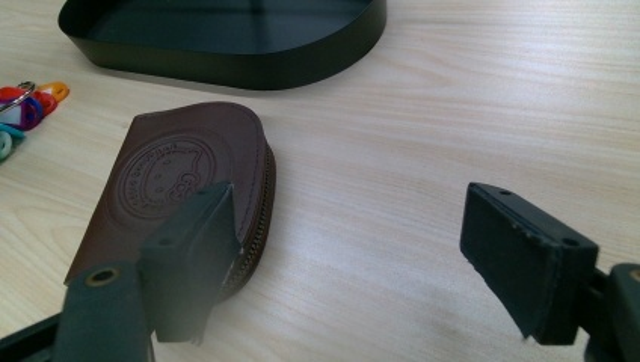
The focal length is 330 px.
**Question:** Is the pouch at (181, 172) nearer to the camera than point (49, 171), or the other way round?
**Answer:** the pouch at (181, 172)

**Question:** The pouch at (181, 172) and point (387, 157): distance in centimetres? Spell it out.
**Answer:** eleven centimetres

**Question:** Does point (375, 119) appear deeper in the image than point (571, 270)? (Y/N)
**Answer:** Y

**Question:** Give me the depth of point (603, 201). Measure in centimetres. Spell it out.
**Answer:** fifteen centimetres

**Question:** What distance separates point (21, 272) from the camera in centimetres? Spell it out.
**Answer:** eighteen centimetres

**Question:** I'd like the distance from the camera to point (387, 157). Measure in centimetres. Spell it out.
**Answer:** eighteen centimetres

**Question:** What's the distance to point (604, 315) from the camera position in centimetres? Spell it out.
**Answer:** six centimetres

